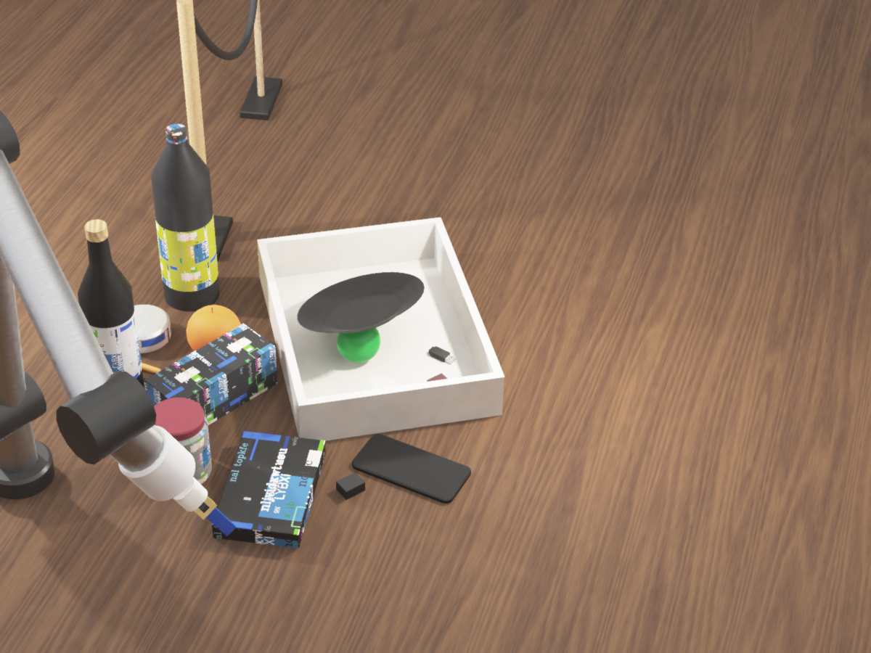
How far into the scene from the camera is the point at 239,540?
7.206 feet

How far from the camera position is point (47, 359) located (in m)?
2.477

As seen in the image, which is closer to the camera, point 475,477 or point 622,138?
point 475,477

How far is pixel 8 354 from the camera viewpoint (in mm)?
2100

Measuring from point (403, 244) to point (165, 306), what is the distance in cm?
39.4

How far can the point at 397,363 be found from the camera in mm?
2481

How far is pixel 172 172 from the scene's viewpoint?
95.24 inches

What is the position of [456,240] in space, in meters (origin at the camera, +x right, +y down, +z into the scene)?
(0.035, -0.144, 2.730)

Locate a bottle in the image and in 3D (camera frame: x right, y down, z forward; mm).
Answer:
(185, 224), at (-378, -154, 2465)

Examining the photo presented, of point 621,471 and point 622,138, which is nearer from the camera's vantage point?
point 621,471

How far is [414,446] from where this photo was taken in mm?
2335

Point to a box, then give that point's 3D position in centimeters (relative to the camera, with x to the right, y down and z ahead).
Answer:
(219, 374), at (-31.1, 6.8, 234.7)

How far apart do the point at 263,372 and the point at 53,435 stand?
1.032 ft

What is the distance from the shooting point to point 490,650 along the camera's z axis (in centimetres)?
206.3

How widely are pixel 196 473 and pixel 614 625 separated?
60.9cm

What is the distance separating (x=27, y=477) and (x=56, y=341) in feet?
1.805

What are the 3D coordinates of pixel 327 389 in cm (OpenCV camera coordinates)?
(-16.1, 9.5, 243.2)

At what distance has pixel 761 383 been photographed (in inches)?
97.11
